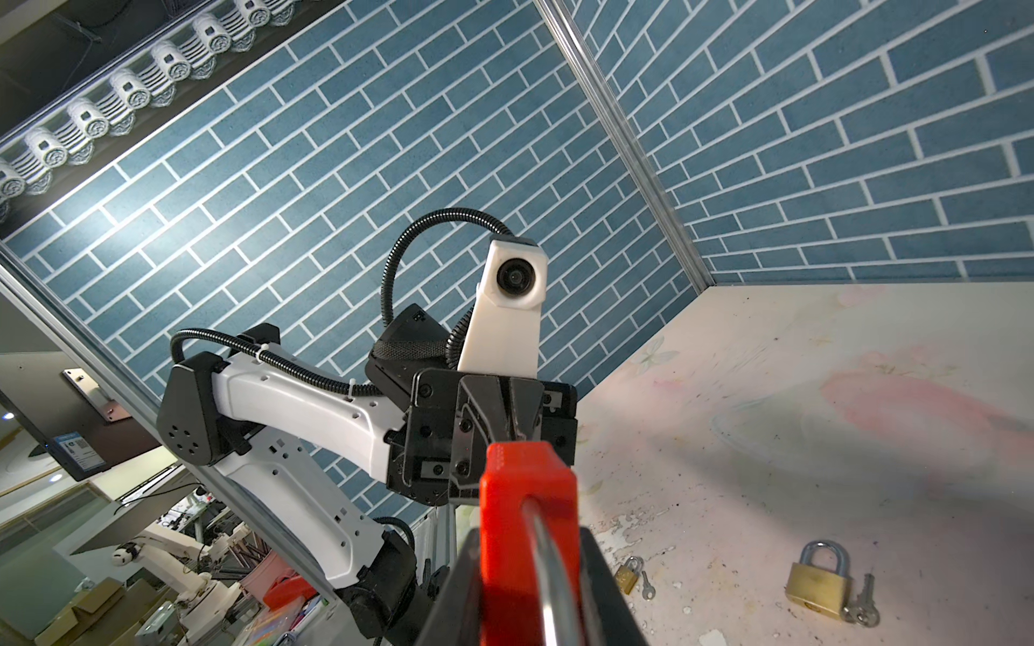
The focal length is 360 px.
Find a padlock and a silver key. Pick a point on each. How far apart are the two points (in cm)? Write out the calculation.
Padlock: at (816, 588), depth ≈ 27.2 cm
Silver key: at (863, 613), depth ≈ 25.3 cm
Offset across the image ≈ 1.8 cm
Depth offset = 27.2 - 25.3 = 1.9 cm
Distance = sqrt(offset across the image^2 + depth offset^2) = sqrt(1.8^2 + 1.9^2) = 2.6 cm
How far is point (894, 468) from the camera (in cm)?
31.1
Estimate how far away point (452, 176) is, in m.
0.729
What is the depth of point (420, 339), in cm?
28.3
